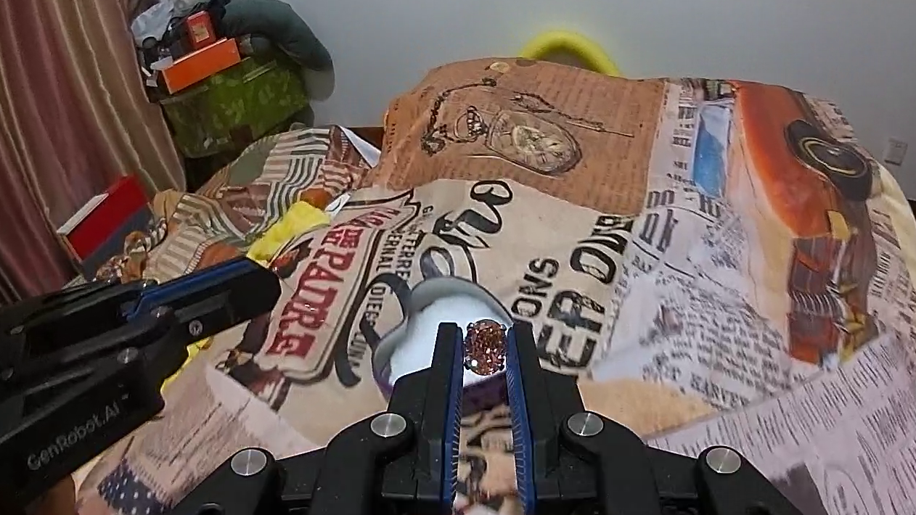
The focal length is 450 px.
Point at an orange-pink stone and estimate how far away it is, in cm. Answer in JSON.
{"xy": [487, 347], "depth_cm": 12.6}
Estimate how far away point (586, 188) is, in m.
0.495
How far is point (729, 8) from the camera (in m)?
1.048
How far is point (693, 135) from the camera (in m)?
0.616
